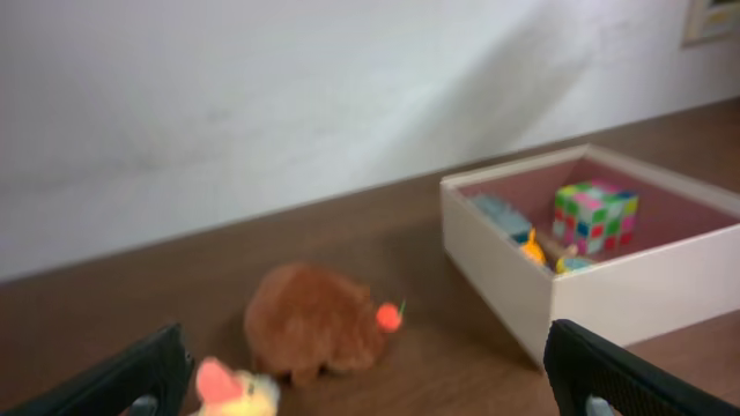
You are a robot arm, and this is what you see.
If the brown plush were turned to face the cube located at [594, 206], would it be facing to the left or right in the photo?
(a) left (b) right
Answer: b
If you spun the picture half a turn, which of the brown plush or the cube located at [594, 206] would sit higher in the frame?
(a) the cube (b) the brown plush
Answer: b
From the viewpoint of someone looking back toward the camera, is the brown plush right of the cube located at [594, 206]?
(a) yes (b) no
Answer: a
